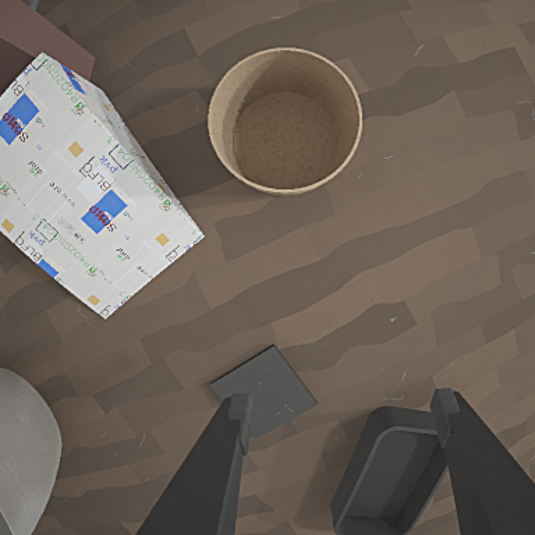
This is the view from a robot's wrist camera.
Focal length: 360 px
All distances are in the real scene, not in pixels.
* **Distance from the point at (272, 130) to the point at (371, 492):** 28 cm
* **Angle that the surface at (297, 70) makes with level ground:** 89 deg
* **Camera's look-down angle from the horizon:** 81 deg
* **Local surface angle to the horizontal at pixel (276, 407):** 0 deg
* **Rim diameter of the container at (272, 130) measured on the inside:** 7 cm
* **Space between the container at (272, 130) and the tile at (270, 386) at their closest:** 10 cm
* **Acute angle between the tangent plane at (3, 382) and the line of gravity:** 17 deg
